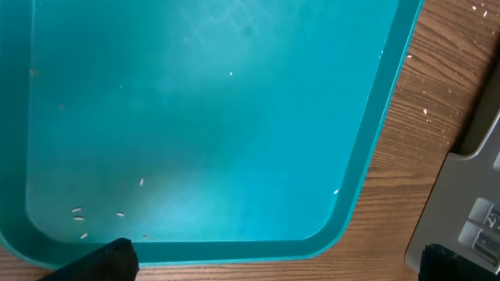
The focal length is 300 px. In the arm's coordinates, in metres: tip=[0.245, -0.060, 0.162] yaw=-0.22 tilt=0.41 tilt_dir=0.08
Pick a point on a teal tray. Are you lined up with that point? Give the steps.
Teal tray: pixel (189, 96)
Where the gripper would land: (198, 125)
Offset right in the image: about -0.005 m
Offset up in the image: about 0.024 m
Image right, in the arm's axes = (cos(yaw), sin(yaw)) = (cos(-0.22), sin(-0.22)) = (0.976, -0.218)
Image up, in the arm's axes = (-sin(yaw), cos(yaw)) = (0.218, 0.976)
Move = offset right * image right + offset up * image up = -0.005 * (0.976, -0.218) + 0.024 * (0.218, 0.976) = (0.000, 0.025) m
Goal = tip + move = (0.245, -0.060) + (0.000, 0.025) = (0.245, -0.035) m
Distance to move = sqrt(0.000^2 + 0.025^2) = 0.025 m
Lined up (within 0.02 m)? 0.025 >= 0.02, so no
